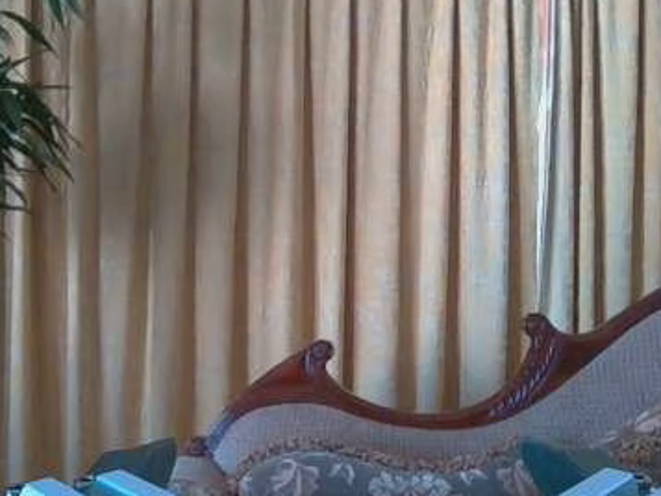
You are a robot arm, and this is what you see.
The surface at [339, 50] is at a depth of 2.47 m.
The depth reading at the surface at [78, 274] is 2.45 m.
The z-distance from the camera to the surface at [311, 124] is 2.47 m.
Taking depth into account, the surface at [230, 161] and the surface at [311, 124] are 0.30 m apart.
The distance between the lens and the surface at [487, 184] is 2.43 m.
